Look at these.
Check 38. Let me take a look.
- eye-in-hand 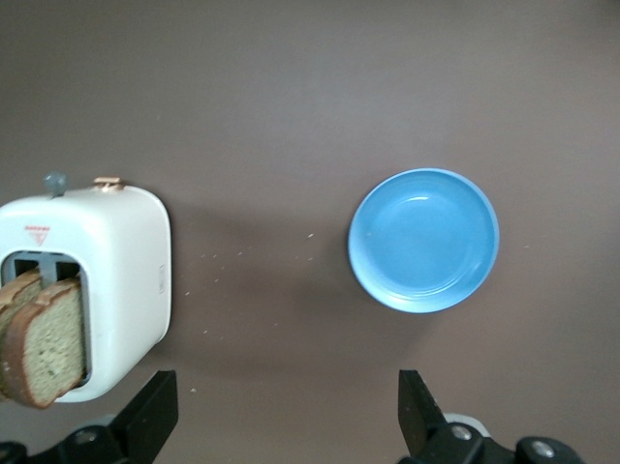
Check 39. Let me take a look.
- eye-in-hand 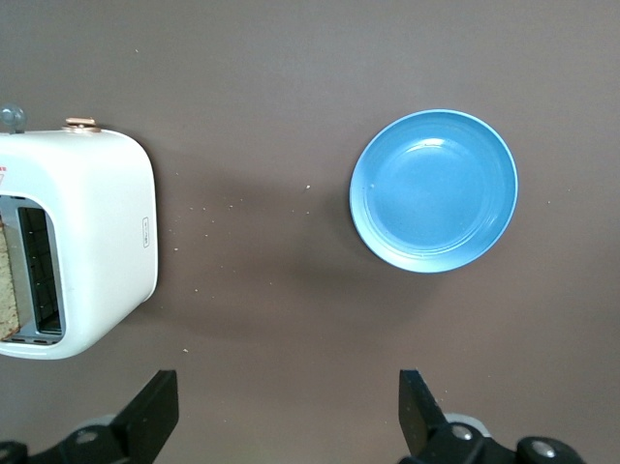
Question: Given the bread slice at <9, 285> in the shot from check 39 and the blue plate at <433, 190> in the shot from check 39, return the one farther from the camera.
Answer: The blue plate

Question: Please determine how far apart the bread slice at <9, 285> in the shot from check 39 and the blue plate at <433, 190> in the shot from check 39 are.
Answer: About 464 millimetres

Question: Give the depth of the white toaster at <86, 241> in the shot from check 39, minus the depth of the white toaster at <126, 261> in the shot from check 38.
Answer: -56 millimetres

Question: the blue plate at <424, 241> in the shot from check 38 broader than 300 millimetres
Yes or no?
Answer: No

